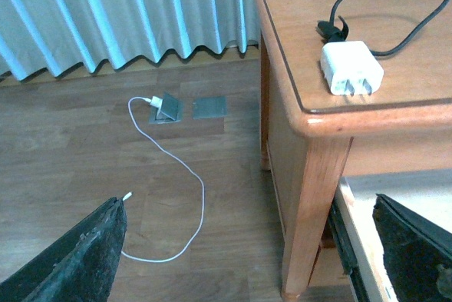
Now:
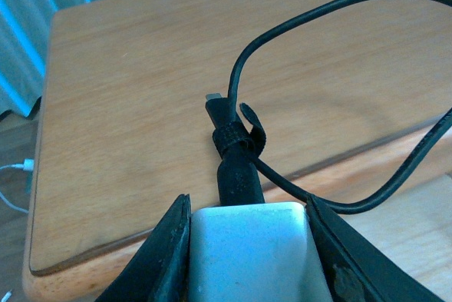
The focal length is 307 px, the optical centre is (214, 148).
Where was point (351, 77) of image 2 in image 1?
out of view
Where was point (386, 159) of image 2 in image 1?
out of view
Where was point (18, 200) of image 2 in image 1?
[143, 127]
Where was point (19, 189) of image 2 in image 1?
[143, 119]
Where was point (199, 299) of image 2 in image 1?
moved
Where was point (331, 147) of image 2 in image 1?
out of view
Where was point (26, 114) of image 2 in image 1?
[156, 61]
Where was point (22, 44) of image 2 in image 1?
out of view
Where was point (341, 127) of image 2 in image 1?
out of view
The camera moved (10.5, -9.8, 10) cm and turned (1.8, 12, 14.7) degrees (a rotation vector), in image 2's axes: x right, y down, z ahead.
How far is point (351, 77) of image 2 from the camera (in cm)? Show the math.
Same point in image 1: out of view, so can't triangulate
Depth ≈ 22.8 cm
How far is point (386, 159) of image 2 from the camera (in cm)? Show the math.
Same point in image 1: out of view, so can't triangulate
Depth ≈ 18.7 cm
